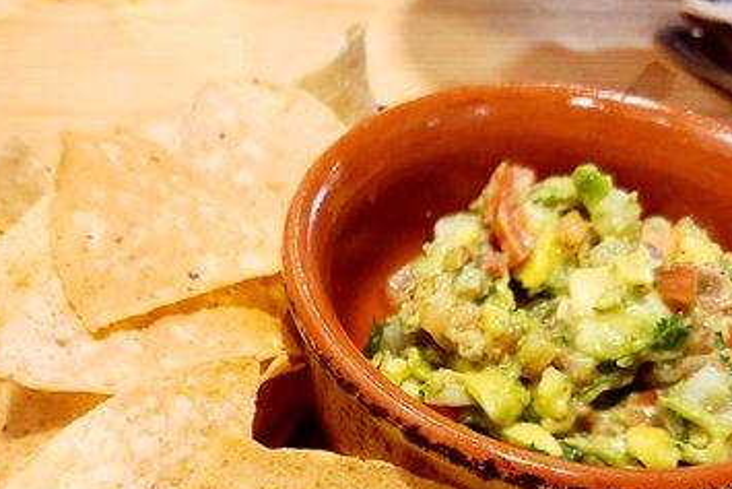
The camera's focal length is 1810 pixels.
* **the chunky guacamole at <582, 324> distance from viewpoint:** 37 centimetres
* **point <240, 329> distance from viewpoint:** 40 centimetres
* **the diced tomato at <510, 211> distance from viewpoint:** 40 centimetres
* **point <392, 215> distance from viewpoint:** 42 centimetres
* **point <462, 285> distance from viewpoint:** 38 centimetres
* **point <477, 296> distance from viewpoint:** 38 centimetres
